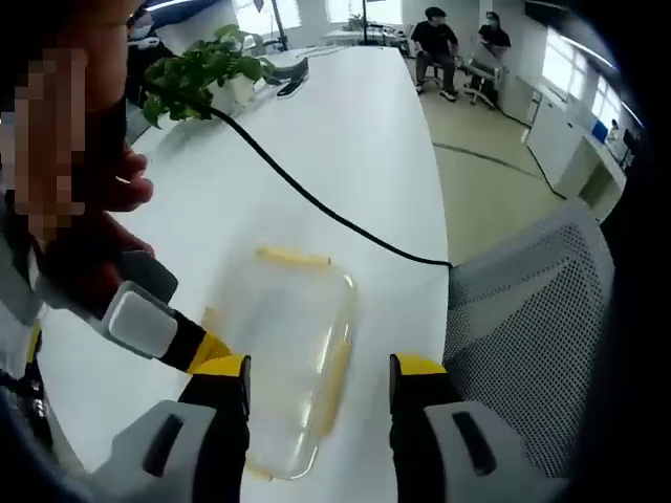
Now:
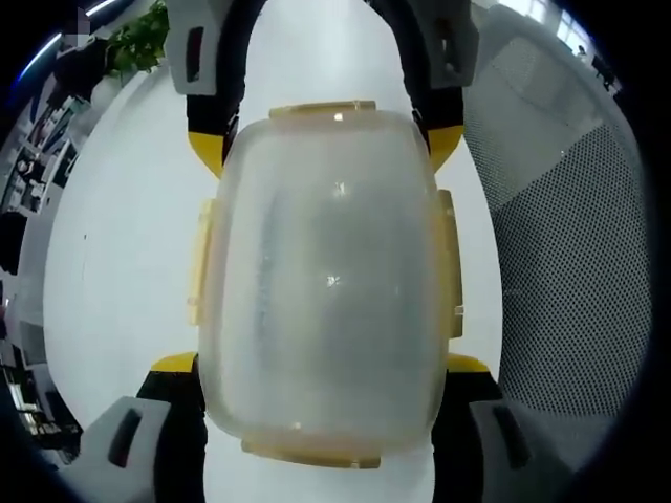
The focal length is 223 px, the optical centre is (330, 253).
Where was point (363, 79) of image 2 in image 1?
[366, 276]
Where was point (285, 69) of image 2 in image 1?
[290, 224]
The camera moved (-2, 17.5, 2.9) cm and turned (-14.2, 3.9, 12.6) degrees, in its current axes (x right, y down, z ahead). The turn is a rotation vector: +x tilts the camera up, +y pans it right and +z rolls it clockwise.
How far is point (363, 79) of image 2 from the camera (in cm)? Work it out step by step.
Same point in image 1: (366, 276)
Lens distortion: too large to triangulate
Depth ≈ 21.1 cm
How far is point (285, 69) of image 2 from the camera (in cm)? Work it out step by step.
Same point in image 1: (290, 224)
Lens distortion: too large to triangulate
Depth ≈ 23.4 cm
